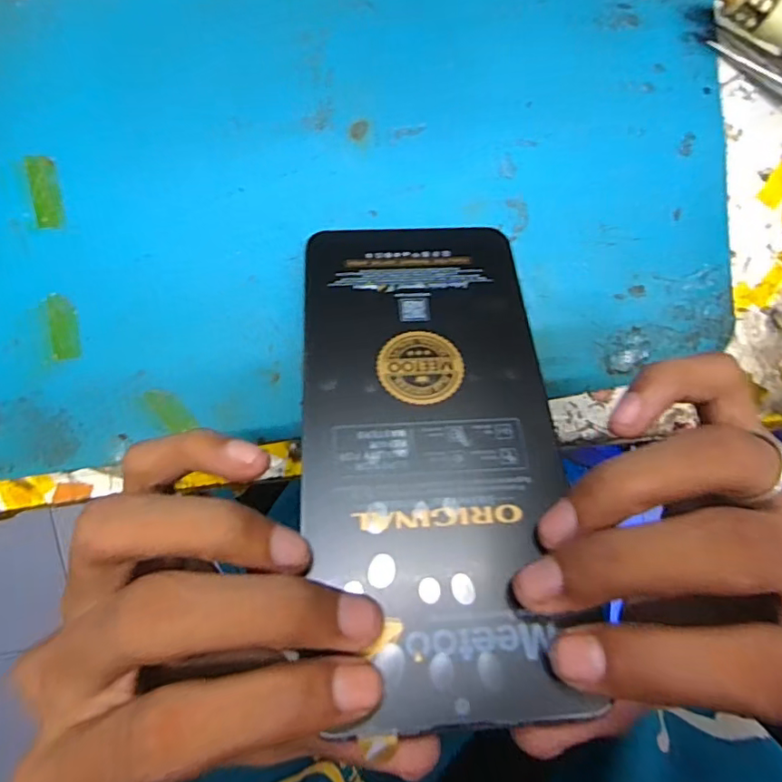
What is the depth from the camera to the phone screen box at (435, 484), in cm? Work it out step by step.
Edge pixels: (391, 230), (471, 726)
Real size parallel to the image plane ≈ 14.3 cm
Apparent size = √((471 - 391)² + (726 - 230)²) = 502 px
Focal length ≈ 540 px
Distance = focal length · real size / apparent size = 540 · 14.3 / 502 = 15.4 cm
